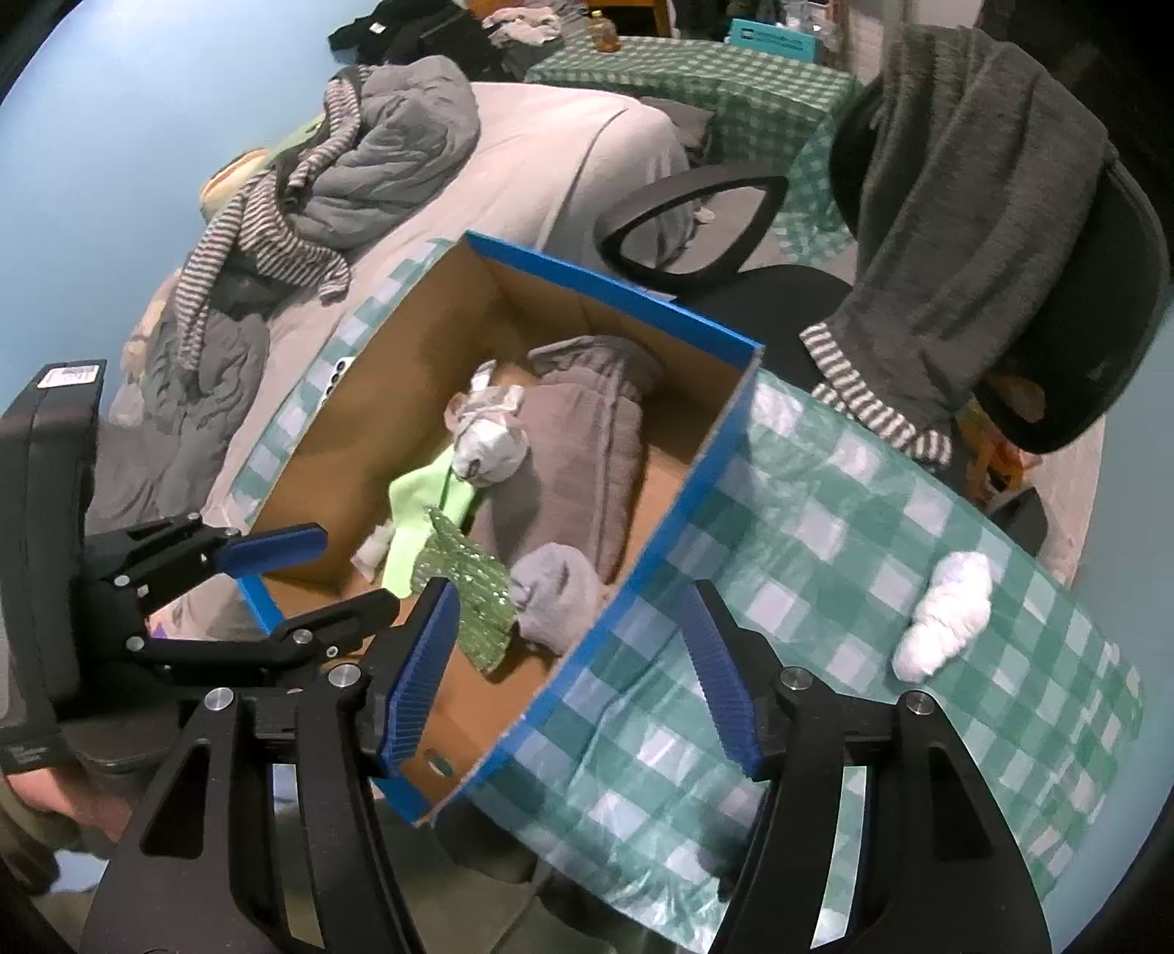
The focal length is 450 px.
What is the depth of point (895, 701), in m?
0.217
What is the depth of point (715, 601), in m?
0.106
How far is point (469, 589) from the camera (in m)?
0.287
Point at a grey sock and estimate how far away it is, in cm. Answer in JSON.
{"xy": [556, 591], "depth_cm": 23.3}
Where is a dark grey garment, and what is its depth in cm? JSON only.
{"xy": [931, 332], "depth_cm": 39.8}
